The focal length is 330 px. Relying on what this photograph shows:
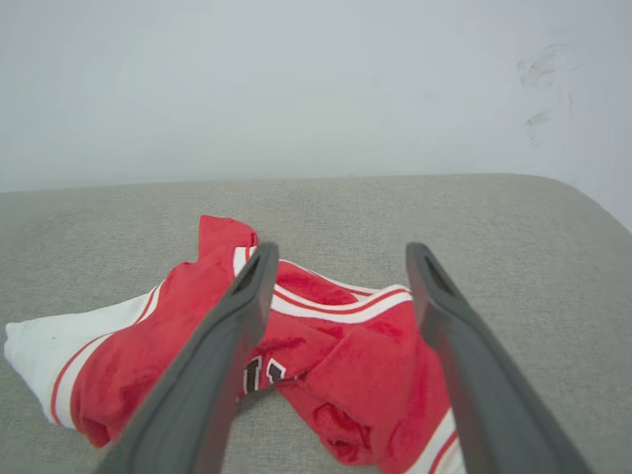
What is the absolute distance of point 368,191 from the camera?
0.429 m

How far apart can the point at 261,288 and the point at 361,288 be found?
194mm

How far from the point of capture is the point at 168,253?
1.128ft

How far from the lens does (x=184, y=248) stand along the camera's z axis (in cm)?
34.9

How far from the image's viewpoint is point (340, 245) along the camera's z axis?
0.330 metres

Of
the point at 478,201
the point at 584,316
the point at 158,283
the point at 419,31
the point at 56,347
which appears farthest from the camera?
the point at 419,31

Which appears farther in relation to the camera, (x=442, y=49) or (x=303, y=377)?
(x=442, y=49)

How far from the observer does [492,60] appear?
0.505 metres

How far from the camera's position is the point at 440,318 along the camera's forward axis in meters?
0.079

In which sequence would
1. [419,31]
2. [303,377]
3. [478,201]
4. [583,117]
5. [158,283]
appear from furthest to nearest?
[583,117]
[419,31]
[478,201]
[158,283]
[303,377]

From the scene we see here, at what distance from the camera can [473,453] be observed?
2.35 inches

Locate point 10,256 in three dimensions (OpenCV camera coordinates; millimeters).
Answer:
(-343, 22, 369)

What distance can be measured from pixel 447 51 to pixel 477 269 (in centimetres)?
40.0

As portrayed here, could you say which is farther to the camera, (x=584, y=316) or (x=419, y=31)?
(x=419, y=31)

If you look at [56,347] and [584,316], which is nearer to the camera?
[56,347]

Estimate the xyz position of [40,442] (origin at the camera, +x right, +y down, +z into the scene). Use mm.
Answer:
(-181, 135, 212)

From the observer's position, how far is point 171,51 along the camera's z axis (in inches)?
21.33

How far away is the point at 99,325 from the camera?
0.242 m

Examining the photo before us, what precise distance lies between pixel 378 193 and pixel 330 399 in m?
0.299

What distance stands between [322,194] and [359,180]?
72mm

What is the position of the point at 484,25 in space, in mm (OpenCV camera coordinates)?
(264, -334, 477)

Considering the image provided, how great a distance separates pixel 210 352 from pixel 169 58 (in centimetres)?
61.9

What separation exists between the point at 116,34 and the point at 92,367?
1.860ft
